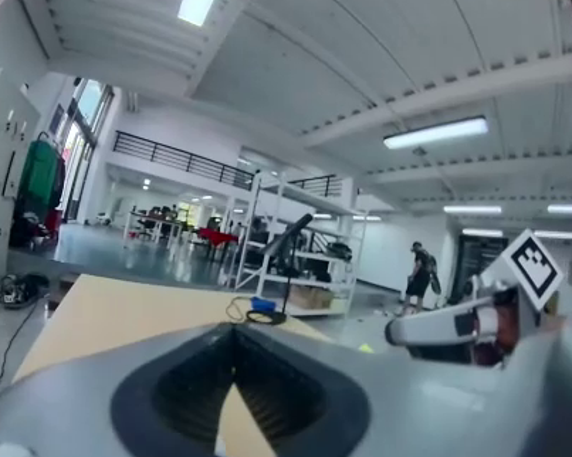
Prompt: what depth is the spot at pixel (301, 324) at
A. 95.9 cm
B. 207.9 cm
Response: A

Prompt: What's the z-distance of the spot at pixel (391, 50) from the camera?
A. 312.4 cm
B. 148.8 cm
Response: B

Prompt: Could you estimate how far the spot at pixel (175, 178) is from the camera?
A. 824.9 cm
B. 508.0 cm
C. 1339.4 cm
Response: B

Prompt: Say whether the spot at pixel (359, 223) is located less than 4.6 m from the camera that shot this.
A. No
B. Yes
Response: A

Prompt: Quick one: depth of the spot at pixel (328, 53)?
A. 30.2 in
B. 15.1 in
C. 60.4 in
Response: C

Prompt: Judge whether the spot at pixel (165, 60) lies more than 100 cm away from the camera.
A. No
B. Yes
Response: B

